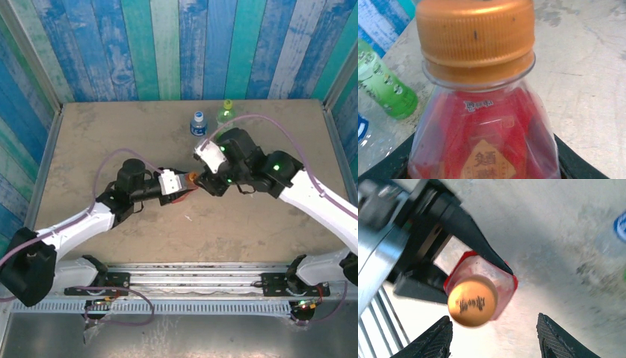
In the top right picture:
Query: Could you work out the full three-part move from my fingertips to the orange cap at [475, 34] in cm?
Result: left: 0.2 cm, up: 6.0 cm and back: 3.1 cm
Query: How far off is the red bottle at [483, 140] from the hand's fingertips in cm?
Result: 4.4 cm
